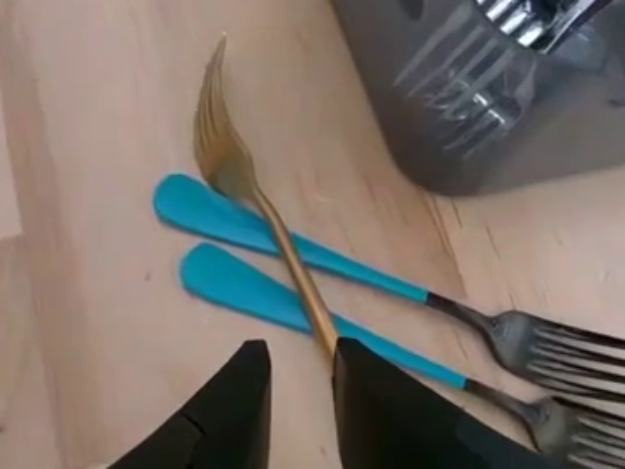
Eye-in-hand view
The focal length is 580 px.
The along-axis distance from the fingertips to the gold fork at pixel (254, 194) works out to 4.0 in.
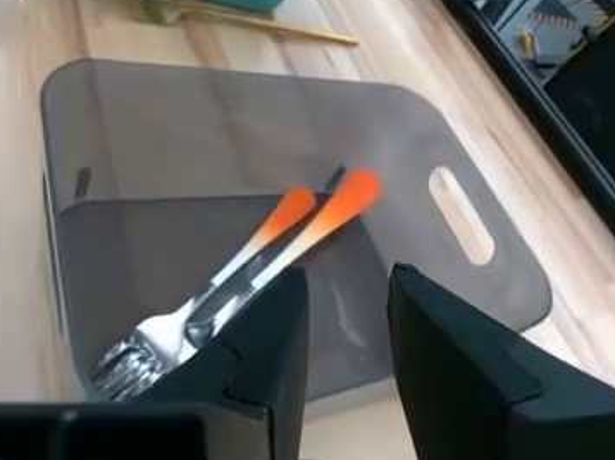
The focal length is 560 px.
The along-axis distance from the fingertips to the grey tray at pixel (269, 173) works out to 8.6 in.
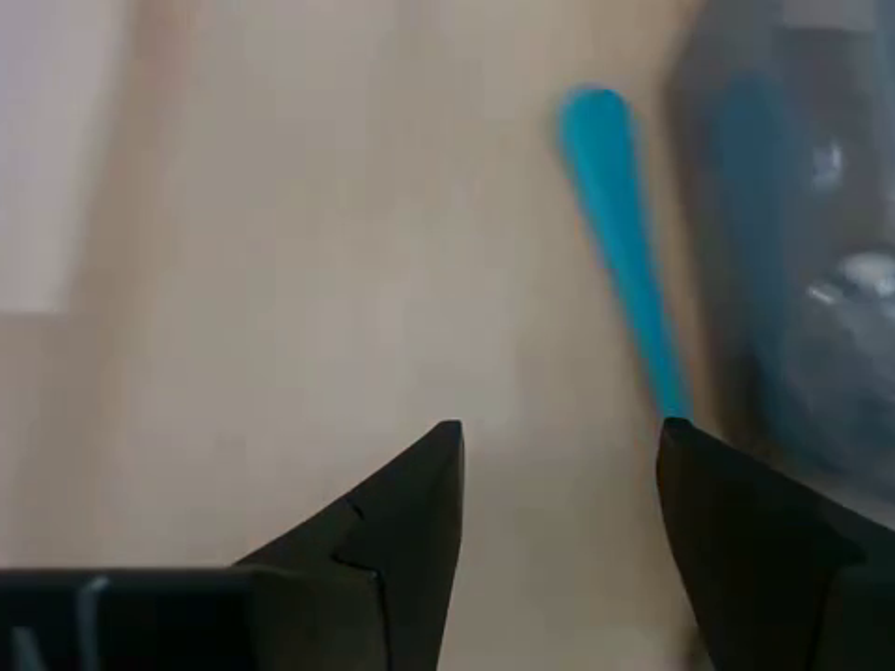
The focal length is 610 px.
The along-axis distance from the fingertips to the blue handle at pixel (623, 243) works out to 1.8 in.
